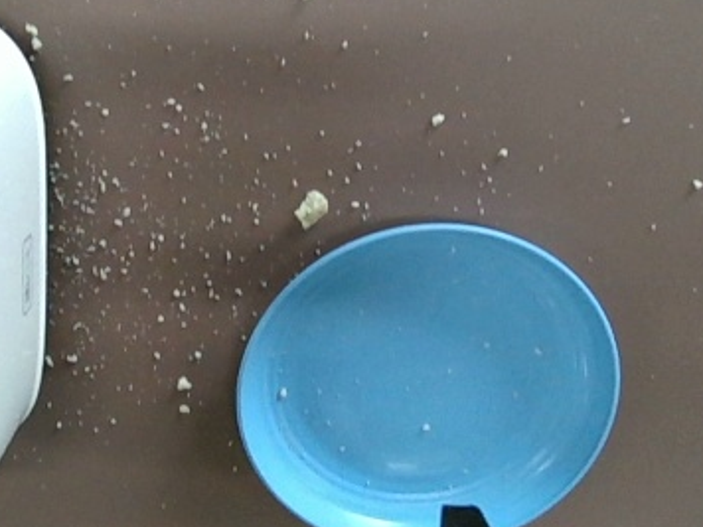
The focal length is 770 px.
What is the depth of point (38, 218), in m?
0.362
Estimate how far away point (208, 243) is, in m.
0.392
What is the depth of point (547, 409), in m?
0.416
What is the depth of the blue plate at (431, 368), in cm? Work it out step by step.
Real size ~ 19.6 cm
Edges: (241, 432), (613, 339)
Apparent size = sqrt((613 - 241)**2 + (432 - 339)**2) = 383 px
Depth = focal length * real size / apparent size = 770 * 19.6 / 383 = 39.4 cm
